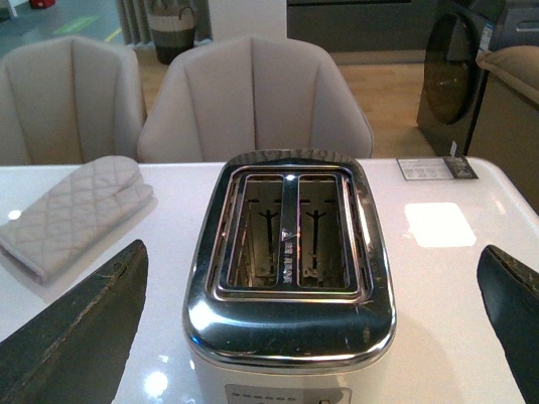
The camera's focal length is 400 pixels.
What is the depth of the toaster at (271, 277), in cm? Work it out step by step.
Physical size ≈ 15.2 cm
Opposite edges: (188, 277), (390, 277)
Size in pixels = 390 − 188 = 202 px
Depth = focal length × physical size / size in pixels = 400 × 15.2 / 202 = 30.1 cm
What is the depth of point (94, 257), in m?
0.580
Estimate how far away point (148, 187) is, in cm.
68.6
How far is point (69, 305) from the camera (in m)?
0.075
